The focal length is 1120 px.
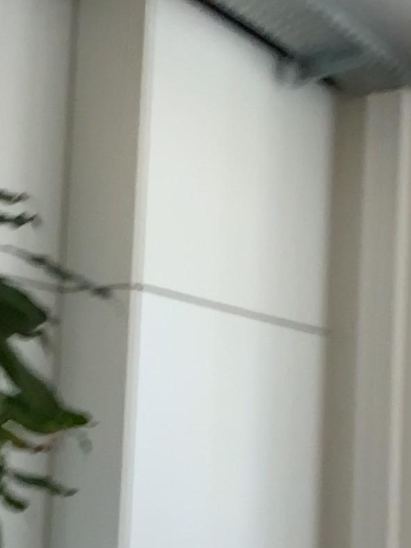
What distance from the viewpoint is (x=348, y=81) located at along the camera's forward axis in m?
3.72

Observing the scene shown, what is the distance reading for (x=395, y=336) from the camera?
11.9 ft

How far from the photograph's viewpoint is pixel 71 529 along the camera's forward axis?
2794mm

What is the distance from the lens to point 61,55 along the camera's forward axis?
9.97ft

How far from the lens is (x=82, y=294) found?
289 cm

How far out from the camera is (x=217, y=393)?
3230 millimetres

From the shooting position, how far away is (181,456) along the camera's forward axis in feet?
10.00

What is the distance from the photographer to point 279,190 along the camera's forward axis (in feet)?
11.8

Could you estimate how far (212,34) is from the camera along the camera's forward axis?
130 inches
